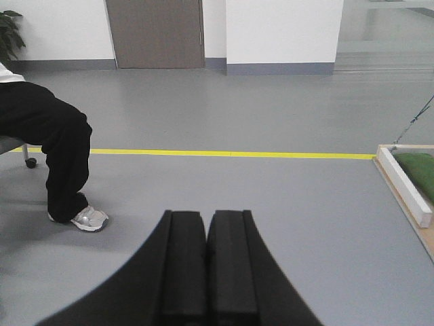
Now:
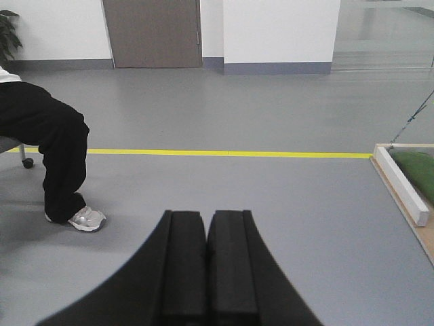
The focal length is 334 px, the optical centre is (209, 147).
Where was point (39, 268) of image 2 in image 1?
[41, 267]
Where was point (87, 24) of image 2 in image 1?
[90, 24]
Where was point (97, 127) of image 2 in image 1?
[99, 127]
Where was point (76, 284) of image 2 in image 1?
[78, 284]
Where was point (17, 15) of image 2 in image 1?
[21, 16]
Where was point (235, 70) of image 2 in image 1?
[238, 70]
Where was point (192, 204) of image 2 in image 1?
[193, 204]
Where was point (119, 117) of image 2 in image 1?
[121, 117]
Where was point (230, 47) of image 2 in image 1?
[232, 48]
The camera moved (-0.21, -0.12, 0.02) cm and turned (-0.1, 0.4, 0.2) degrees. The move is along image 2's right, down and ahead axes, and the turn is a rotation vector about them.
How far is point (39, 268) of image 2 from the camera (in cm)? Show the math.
Match in image 1: (41, 267)
Lens distortion: small
Corrected for the turn = (41, 267) rotated by (0.1, -0.4, -0.2) degrees = (39, 267)
Shift in y = 267 − 268 = -1 px, too small to triangulate
Depth ≈ 124.7 cm
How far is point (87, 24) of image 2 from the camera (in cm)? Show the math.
Match in image 1: (90, 24)
Lens distortion: small
Corrected for the turn = (90, 24) rotated by (0.1, -0.4, -0.2) degrees = (87, 23)
Shift in y = 23 − 24 = -1 px, too small to triangulate
Depth ≈ 330.9 cm
